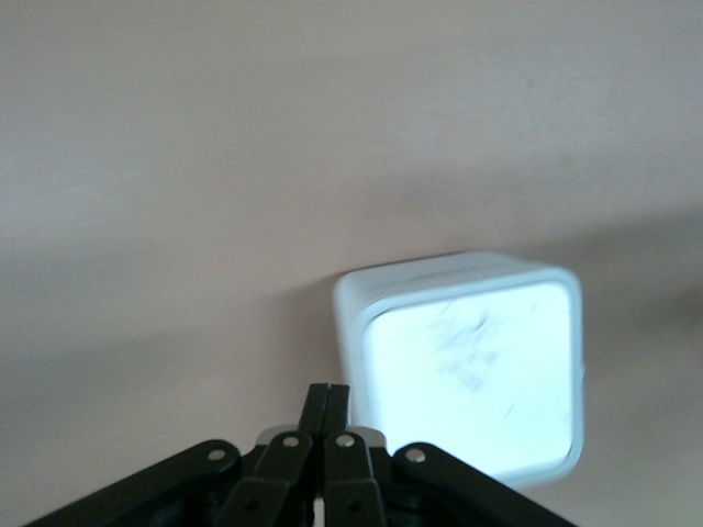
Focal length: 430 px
- What's the distance to point 88,296 from the camera position? [millimeters] Answer in a sentence.
- I'd estimate 330 millimetres.
- If I drew a straight line from point 357,157 to point 499,141, how long would it be? [millimeters] Answer in a sentence.
- They're about 125 millimetres apart.
- If I drew a straight line from point 379,124 to point 508,179, how long would it be? [millimeters] Tell me briefly.
- 124 millimetres
- 150 millimetres: is point 357,157 farther than that from the camera? True or false?
- true
- What distance separates point 561,466 from the camera? [millimeters] Tell me briefly.
- 306 millimetres.
